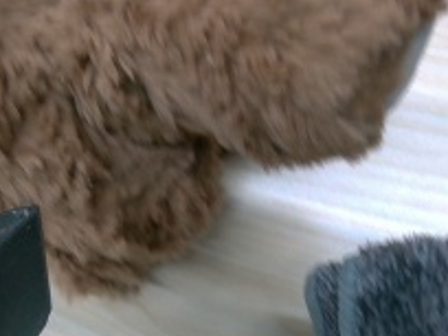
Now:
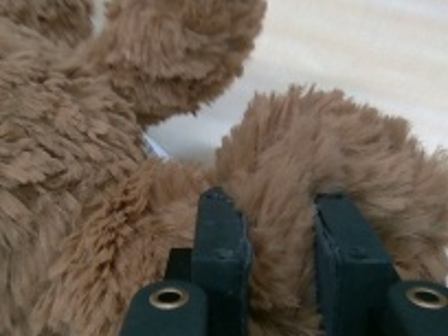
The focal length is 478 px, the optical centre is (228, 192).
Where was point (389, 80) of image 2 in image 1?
hidden
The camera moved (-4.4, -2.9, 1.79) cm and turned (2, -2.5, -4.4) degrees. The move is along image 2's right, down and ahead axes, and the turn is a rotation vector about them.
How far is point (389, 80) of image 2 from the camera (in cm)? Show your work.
In image 1: hidden, so can't triangulate
Estimated depth ≈ 26.4 cm
